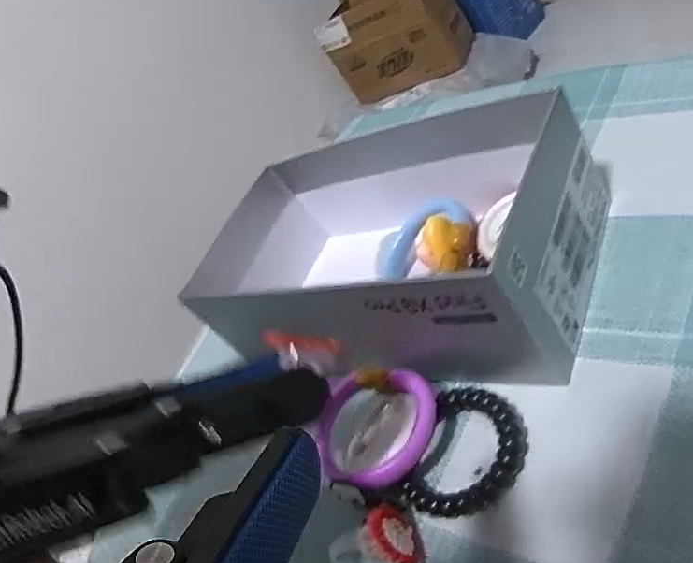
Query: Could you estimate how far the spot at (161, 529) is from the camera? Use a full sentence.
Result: Relative to the camera, the spot at (161, 529) sits at a depth of 0.28 meters.
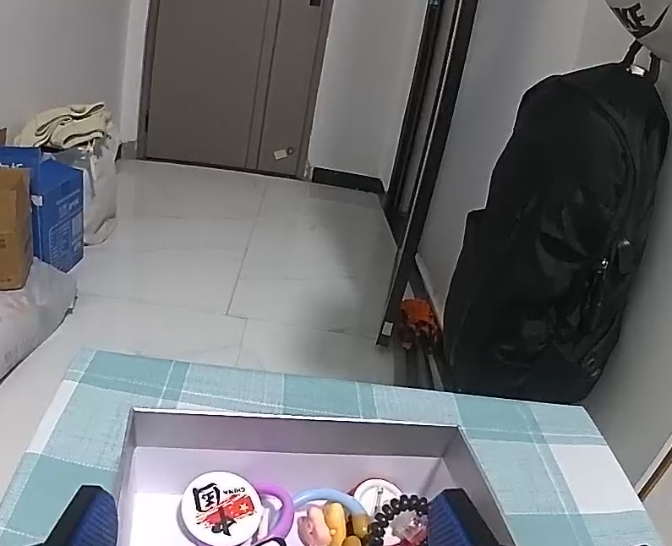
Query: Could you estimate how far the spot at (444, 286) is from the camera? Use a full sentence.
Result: Relative to the camera, the spot at (444, 286) sits at a depth of 1.35 meters.
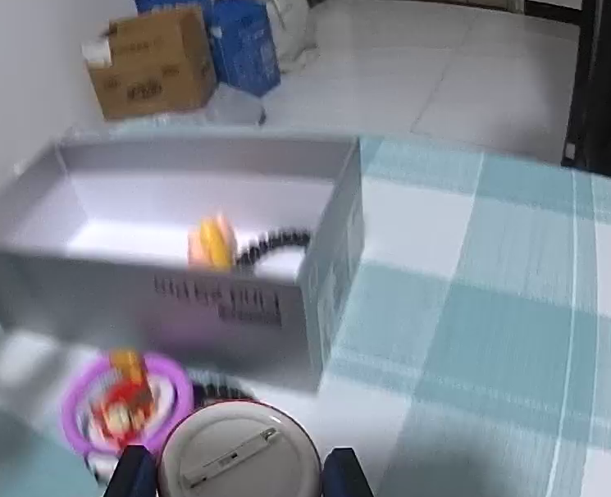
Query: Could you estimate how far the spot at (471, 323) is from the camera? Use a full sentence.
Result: Relative to the camera, the spot at (471, 323) sits at a depth of 0.21 meters.
